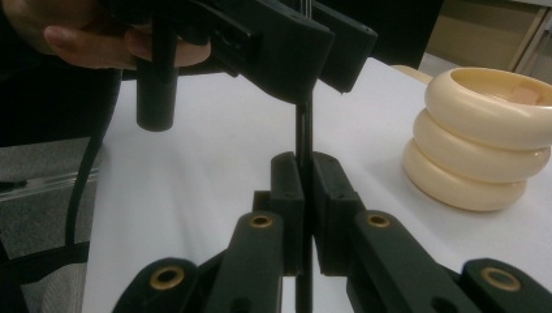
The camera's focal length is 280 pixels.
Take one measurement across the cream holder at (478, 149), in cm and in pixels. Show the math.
Real span ≈ 12.8 cm
Edges: (460, 206), (504, 72)
Span in the image = √((504 − 460)² + (206 − 72)²) = 141 px
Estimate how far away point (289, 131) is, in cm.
33.8
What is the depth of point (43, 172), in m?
1.128
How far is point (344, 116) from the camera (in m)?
0.372
